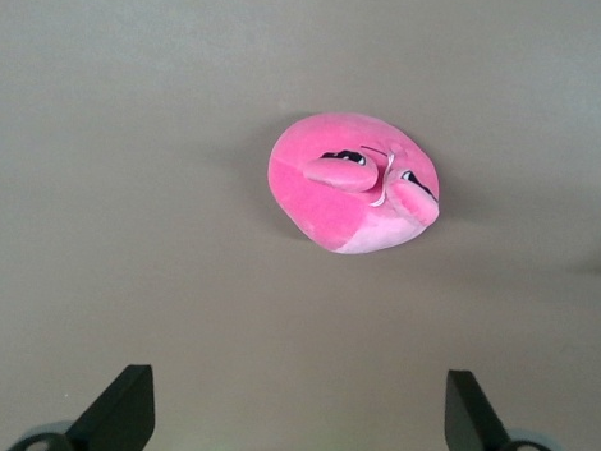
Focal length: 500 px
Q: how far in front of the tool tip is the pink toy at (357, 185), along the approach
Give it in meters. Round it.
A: 0.27 m
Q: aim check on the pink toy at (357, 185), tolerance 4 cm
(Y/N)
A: N
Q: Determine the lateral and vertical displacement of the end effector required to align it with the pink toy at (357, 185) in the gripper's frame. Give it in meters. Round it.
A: right: 0.03 m, up: 0.06 m
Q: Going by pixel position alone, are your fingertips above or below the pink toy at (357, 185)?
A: below
